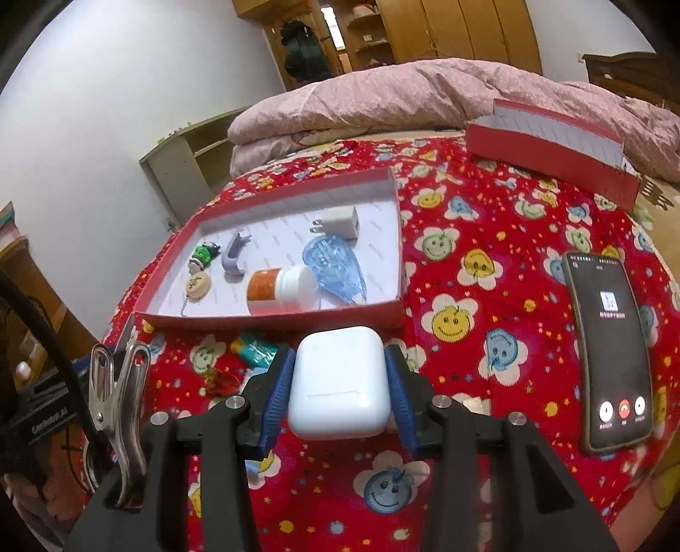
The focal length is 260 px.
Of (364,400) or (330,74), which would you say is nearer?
(364,400)

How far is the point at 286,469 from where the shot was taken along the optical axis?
0.129m

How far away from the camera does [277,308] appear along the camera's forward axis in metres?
0.172

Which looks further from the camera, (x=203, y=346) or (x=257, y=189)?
(x=257, y=189)

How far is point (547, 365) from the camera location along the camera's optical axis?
0.391 ft

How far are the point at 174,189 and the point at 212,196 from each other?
28.9 cm

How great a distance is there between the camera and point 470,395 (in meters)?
0.131

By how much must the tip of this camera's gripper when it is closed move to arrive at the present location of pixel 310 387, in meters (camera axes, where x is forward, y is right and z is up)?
(-0.031, -0.013, -0.004)

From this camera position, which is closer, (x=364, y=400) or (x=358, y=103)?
(x=364, y=400)

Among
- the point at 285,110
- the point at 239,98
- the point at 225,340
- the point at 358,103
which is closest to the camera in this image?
the point at 225,340

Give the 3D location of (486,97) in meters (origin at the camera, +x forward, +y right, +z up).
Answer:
(0.459, 0.372, 0.478)

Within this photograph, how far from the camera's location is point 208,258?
0.935 feet

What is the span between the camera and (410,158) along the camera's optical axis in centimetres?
39.0

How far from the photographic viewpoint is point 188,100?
131.8 centimetres

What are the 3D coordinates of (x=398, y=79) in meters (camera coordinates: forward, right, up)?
(0.567, 0.165, 0.592)

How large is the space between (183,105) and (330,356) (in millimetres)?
2086

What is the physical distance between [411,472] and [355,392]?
0.073 m

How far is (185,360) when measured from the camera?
205 mm

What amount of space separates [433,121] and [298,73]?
2676mm

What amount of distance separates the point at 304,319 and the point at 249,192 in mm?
392

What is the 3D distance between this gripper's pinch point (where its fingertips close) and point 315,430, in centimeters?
4.5

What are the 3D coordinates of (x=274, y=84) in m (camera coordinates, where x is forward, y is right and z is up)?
(2.397, -0.797, 2.431)

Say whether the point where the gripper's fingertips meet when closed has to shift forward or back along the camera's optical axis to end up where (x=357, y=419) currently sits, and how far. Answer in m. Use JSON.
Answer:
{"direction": "back", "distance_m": 0.042}

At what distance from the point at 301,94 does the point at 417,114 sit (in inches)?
16.08

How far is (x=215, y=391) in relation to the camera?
172 mm

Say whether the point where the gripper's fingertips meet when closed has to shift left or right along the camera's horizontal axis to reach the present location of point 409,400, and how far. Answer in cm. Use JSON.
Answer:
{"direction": "right", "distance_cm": 2.1}

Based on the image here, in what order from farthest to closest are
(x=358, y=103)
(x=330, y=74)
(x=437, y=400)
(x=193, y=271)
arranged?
1. (x=330, y=74)
2. (x=358, y=103)
3. (x=193, y=271)
4. (x=437, y=400)
